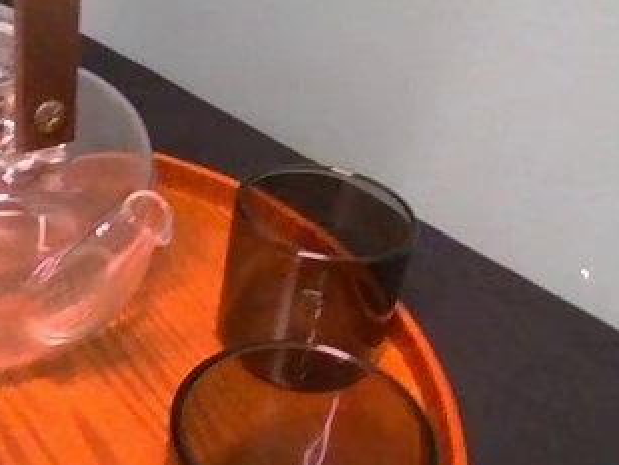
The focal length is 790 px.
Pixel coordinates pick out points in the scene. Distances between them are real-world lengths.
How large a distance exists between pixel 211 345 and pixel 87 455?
73 mm

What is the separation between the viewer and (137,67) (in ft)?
1.816

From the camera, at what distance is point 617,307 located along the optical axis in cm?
38.2

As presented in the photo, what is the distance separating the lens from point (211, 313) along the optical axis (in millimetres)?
319

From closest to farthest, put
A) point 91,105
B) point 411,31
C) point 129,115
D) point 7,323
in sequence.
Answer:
point 7,323
point 91,105
point 129,115
point 411,31

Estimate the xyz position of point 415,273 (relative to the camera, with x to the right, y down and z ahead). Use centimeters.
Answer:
(5.1, 2.1, 38.6)

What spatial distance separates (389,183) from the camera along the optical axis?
1.487 ft

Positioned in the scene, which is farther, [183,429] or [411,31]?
[411,31]

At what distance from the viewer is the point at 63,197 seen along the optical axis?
0.798 ft

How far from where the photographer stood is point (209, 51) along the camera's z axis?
521mm

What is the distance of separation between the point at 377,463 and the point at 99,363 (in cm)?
11.9

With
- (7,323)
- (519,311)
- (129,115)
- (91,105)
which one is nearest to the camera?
(7,323)

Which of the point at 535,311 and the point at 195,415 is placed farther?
the point at 535,311

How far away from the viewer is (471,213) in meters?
0.424

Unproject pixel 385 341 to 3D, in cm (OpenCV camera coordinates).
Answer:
(3.0, 4.3, 30.8)

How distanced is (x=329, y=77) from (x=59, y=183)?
9.80 inches

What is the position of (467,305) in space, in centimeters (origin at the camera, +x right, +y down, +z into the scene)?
(7.3, 3.5, 36.8)

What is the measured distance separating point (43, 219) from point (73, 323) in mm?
35

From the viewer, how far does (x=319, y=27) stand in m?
0.459

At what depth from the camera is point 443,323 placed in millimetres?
353

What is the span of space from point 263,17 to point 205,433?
332 millimetres

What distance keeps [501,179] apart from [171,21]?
0.255 meters
